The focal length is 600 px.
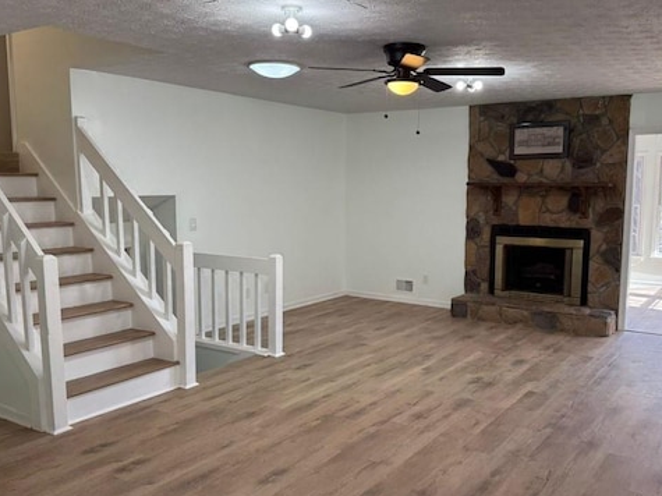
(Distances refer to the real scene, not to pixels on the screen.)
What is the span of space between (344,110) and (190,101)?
89.4 inches

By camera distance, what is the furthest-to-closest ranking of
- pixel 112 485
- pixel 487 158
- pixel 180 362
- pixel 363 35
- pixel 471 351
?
pixel 487 158, pixel 471 351, pixel 180 362, pixel 363 35, pixel 112 485

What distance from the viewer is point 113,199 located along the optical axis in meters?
5.49

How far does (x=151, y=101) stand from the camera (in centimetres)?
550

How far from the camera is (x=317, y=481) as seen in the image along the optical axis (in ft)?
9.92

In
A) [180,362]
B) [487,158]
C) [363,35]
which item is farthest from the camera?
[487,158]

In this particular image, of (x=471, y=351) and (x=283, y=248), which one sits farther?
(x=283, y=248)

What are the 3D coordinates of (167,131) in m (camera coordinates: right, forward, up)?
(-1.50, 5.66, 1.08)

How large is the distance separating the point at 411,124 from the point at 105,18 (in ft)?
14.8

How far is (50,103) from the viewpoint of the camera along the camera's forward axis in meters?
5.10

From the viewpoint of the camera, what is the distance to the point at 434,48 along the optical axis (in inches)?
155

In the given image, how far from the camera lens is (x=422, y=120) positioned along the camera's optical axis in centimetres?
723

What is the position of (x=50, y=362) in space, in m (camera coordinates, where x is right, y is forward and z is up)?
(-1.62, 3.56, -0.67)

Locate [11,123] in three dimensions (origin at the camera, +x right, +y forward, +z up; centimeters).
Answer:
(-287, 560, 112)

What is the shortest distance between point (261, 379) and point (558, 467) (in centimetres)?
227

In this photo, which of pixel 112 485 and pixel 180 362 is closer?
pixel 112 485

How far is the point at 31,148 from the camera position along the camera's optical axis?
5275 mm

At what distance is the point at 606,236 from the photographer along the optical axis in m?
6.09

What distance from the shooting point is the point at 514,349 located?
17.7 feet

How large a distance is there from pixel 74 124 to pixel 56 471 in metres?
2.84

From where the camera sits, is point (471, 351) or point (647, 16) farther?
point (471, 351)

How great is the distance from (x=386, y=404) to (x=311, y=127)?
13.7 ft

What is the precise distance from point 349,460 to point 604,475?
52.5 inches
